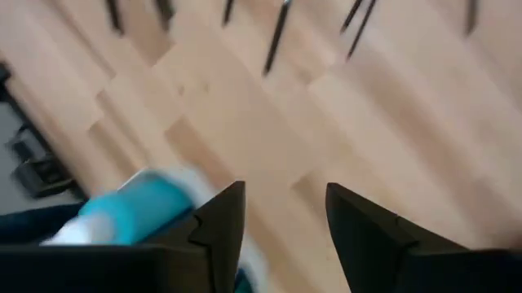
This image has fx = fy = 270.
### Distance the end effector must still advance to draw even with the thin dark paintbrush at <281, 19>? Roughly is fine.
0.24 m

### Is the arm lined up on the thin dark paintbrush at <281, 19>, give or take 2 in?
no

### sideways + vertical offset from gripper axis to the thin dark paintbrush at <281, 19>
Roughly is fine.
right by 0.01 m and up by 0.09 m

